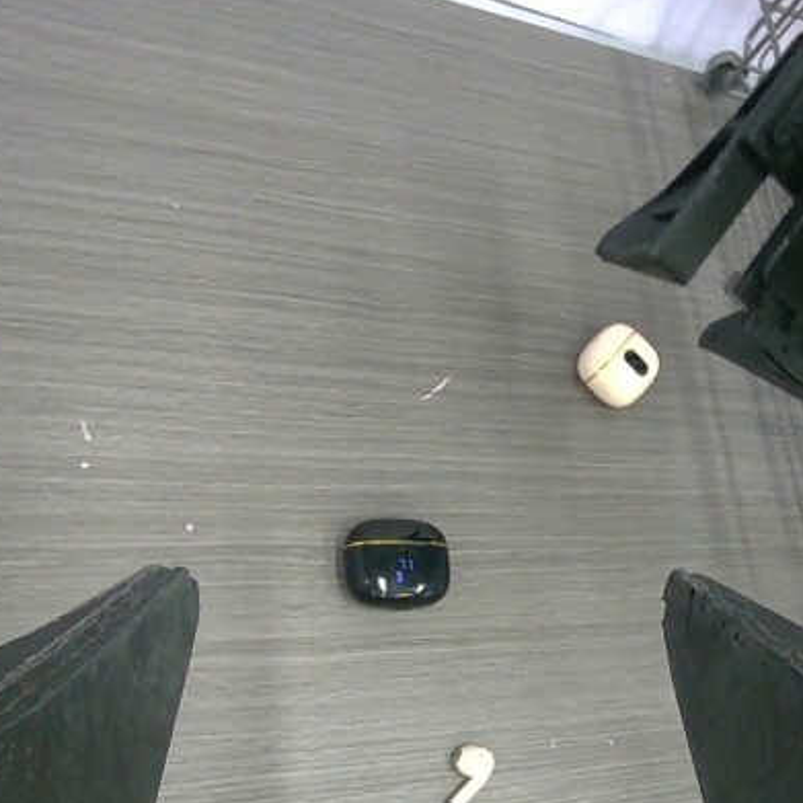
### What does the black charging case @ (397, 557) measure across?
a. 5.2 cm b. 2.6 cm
a

